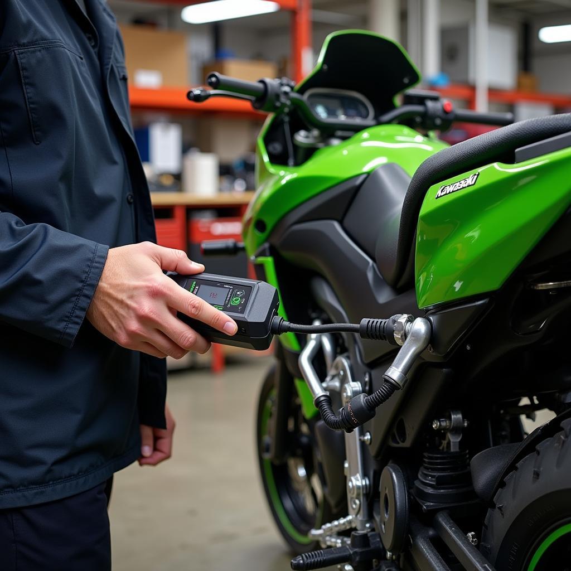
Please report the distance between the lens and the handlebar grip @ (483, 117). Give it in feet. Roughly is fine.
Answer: 8
